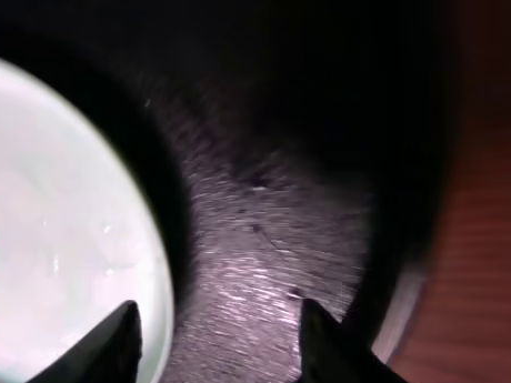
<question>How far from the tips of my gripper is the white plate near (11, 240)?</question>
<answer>My estimate: 4.8 inches.</answer>
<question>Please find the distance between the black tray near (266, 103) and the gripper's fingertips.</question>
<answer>My estimate: 3.1 inches.</answer>
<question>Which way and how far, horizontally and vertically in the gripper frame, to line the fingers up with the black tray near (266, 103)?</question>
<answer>Shift 0.7 inches right and 1.9 inches up.</answer>
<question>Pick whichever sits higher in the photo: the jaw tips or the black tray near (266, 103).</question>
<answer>In the photo, the black tray near (266, 103) appears higher than the jaw tips.</answer>
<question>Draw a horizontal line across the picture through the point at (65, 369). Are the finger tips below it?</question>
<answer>No.</answer>
